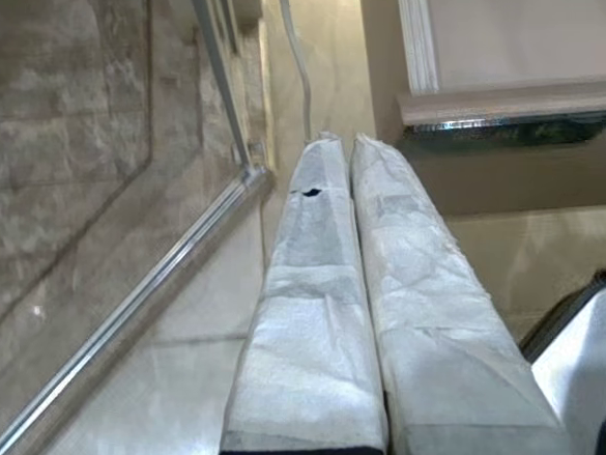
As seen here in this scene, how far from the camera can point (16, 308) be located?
2.205 feet

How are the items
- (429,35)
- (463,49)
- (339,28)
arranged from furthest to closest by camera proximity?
(339,28)
(463,49)
(429,35)

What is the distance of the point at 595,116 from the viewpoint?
29.9cm

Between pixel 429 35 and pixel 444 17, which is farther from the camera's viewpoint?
pixel 444 17

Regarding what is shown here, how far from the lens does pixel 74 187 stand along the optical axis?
2.297 ft

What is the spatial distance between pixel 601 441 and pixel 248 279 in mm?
364

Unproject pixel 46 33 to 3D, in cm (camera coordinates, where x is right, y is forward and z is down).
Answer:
(-28.8, 73.4, -21.7)

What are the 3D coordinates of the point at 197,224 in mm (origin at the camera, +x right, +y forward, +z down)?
(-109, 682, -4)

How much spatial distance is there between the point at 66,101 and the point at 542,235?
20.88 inches

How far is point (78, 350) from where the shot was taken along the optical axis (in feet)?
2.155

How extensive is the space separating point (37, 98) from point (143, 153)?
134 mm

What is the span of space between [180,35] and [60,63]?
5.35 inches

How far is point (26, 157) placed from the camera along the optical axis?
70.5 cm

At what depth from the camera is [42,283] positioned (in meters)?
0.679

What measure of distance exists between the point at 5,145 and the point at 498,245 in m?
0.534

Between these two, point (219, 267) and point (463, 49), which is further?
point (219, 267)

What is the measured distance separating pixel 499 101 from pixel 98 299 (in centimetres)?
49.9

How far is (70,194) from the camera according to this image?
2.292 ft

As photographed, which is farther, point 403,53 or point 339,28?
point 339,28

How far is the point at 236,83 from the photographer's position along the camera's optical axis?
0.712m

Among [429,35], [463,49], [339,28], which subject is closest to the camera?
[429,35]

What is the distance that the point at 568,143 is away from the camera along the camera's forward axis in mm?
334

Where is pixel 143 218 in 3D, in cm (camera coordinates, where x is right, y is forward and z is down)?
(-16.6, 69.4, -1.1)
